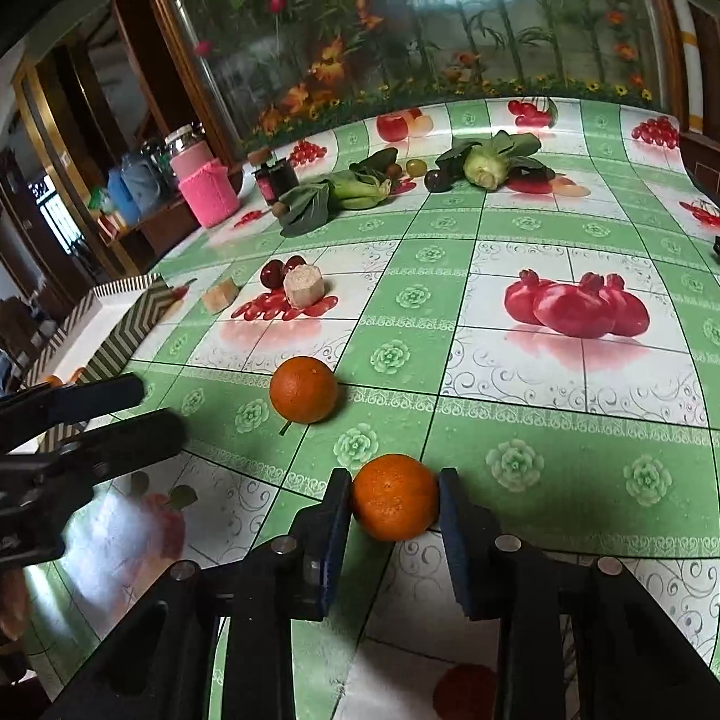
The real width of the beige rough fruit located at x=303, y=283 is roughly 2.6 centimeters.
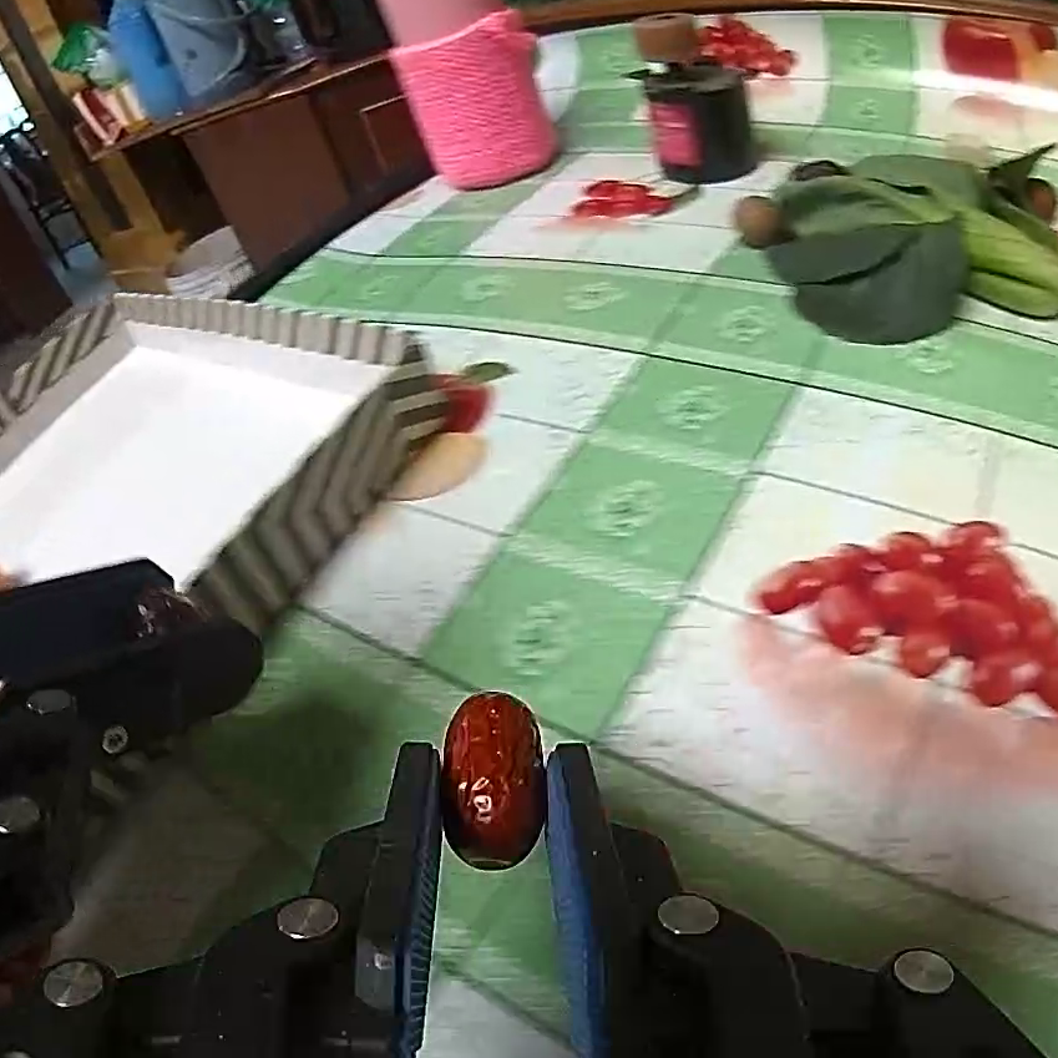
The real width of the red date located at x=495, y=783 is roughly 1.5 centimeters.
